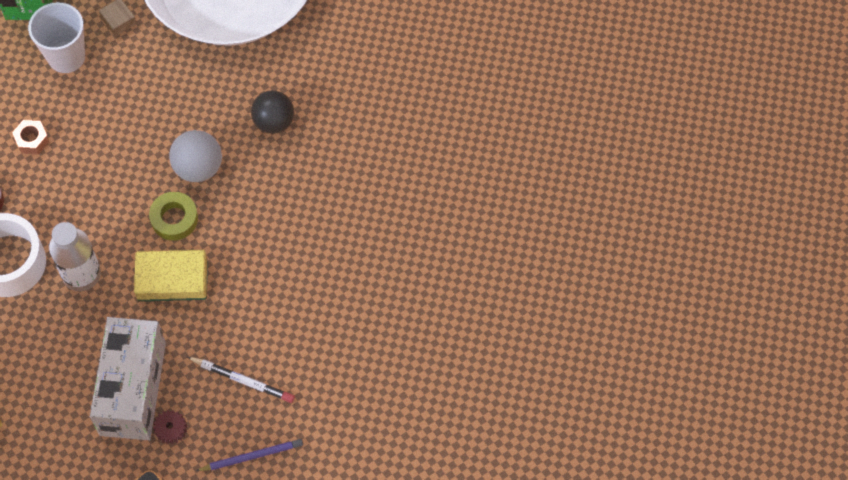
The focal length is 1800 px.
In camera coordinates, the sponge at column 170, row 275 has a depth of 2.24 meters.
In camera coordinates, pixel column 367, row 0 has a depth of 2.44 meters.
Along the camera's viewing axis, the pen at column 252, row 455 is 2.17 meters out.
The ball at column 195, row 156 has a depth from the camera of 2.27 meters.
